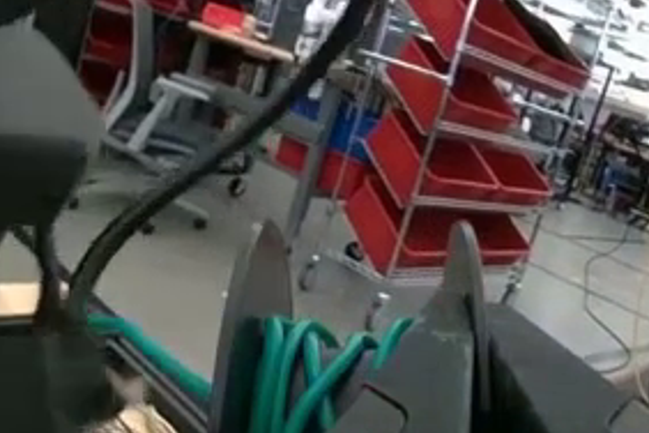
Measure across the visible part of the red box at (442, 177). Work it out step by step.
Real size ≈ 60.9 cm
Edges: (366, 141), (486, 199)
Apparent size = √((486 − 366)² + (199 − 141)²) = 133 px
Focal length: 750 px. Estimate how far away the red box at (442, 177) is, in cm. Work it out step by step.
Depth = focal length × real size ÷ apparent size = 750 × 60.9 ÷ 133 = 343.4 cm
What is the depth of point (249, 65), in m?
4.035
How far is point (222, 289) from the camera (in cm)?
308.8
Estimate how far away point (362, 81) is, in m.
3.434
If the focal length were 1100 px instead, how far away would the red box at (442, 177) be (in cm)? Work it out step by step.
Depth = focal length × real size ÷ apparent size = 1100 × 60.9 ÷ 133 = 503.7 cm
